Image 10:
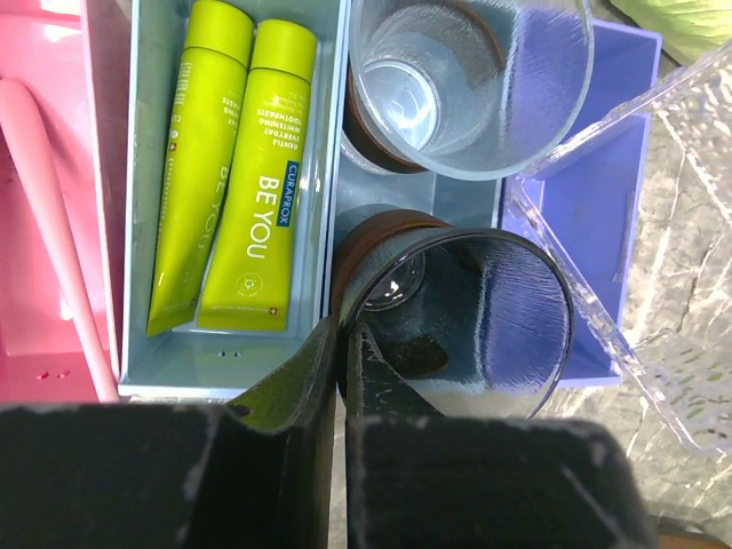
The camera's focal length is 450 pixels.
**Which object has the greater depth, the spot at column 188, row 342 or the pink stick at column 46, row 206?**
spot at column 188, row 342

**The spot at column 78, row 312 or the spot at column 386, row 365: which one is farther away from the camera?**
spot at column 78, row 312

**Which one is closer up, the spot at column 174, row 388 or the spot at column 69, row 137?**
spot at column 174, row 388

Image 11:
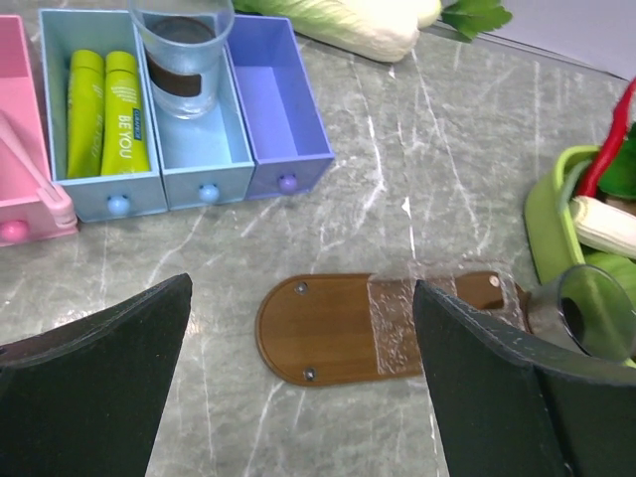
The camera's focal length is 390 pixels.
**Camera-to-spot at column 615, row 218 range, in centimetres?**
41.8

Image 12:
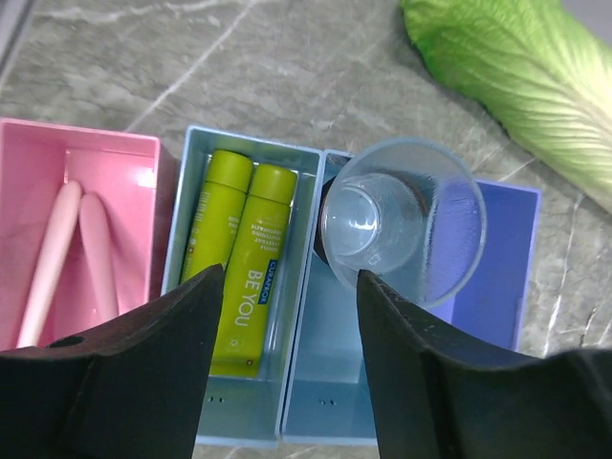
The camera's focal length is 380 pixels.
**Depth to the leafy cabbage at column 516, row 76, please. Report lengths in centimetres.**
24.3

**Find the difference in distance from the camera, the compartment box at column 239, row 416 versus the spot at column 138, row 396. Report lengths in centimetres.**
14.9

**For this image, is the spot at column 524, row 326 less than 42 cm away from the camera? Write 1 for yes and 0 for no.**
1

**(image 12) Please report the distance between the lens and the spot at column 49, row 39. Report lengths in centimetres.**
24.3

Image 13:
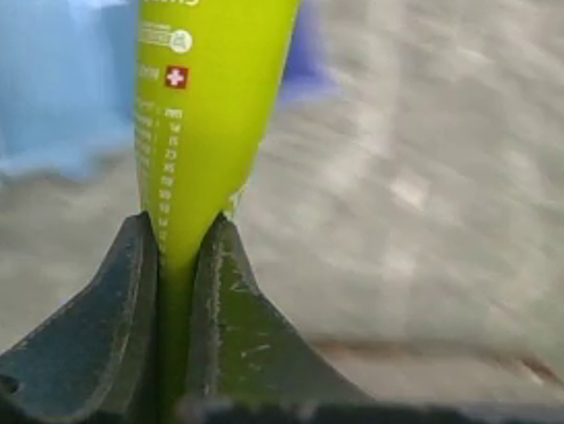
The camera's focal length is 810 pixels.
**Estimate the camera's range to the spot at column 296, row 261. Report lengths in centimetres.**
44.6

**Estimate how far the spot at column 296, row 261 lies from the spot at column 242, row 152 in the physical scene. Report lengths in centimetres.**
31.6

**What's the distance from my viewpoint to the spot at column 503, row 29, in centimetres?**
50.3

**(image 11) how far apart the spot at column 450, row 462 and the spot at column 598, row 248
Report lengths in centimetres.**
42.7

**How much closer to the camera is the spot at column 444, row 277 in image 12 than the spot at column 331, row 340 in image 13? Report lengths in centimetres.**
26.6

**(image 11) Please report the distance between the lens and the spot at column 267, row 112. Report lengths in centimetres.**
43.8

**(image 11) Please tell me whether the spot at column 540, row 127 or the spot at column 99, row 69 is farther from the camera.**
spot at column 540, row 127

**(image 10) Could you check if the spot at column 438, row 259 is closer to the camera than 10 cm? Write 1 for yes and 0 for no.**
0

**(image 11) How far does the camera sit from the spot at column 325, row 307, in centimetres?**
36.2

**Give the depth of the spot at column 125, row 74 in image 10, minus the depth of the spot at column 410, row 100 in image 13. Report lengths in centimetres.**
-28.8

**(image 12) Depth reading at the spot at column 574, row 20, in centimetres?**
23.7

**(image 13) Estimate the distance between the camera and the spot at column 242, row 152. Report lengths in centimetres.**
13.2

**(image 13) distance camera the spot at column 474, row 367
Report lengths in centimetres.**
47.6

